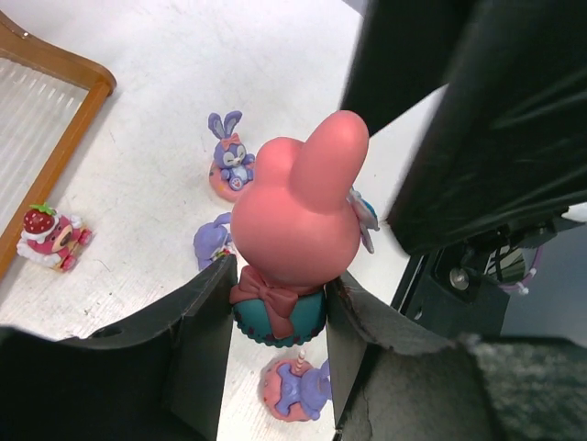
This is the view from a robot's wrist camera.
<question>please estimate depth for the strawberry hat at <38, 220></question>
<answer>0.283 m</answer>
<question>Which one is more distant from the lens: pixel <113, 207> or pixel <185, 128>?</question>
<answer>pixel <185, 128></answer>
<question>Tell me how far into the scene pixel <212, 409> sits, measured from the camera.</question>
<answer>0.104 m</answer>
<question>how much farther is pixel <507, 257> compared to pixel <105, 183></question>
<answer>0.134 m</answer>
<question>Could you estimate how far pixel <395, 258> is from the camera?</question>
<answer>0.467 m</answer>
